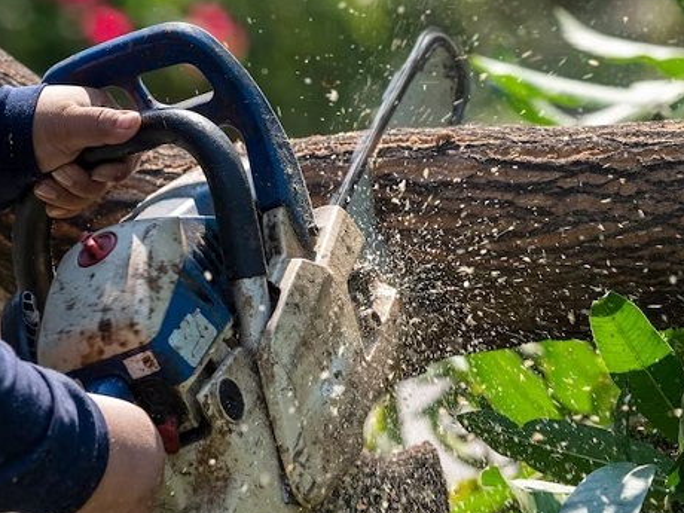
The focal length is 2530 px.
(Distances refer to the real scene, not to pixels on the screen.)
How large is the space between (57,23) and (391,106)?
16.5 ft

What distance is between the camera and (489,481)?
466cm

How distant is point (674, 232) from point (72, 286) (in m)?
1.25

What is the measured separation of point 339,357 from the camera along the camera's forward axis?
12.0ft

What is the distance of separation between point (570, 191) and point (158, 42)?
884 mm

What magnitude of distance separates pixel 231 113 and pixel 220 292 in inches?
16.8

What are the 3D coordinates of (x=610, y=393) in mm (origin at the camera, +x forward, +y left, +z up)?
(4935, -524, -267)

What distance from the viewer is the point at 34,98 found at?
3.86 meters

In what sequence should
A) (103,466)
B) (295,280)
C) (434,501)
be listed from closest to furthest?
1. (103,466)
2. (295,280)
3. (434,501)

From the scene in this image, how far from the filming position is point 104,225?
16.1 feet

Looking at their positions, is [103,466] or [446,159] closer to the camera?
[103,466]

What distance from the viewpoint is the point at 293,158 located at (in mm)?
3843

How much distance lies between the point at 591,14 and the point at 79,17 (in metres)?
2.21

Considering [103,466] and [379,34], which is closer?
[103,466]

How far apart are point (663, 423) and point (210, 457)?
1.07m

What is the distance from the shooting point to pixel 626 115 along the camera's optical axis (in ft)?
20.6

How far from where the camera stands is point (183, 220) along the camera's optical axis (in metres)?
3.62

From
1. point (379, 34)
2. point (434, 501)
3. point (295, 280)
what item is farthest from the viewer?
point (379, 34)

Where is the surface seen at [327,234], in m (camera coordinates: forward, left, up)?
(3.86, 0.02, 0.03)

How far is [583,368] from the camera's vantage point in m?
4.96

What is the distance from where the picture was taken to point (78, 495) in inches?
116

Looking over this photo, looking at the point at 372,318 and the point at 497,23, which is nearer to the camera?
the point at 372,318

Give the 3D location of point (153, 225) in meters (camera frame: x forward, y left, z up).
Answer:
(3.47, 0.26, 0.04)
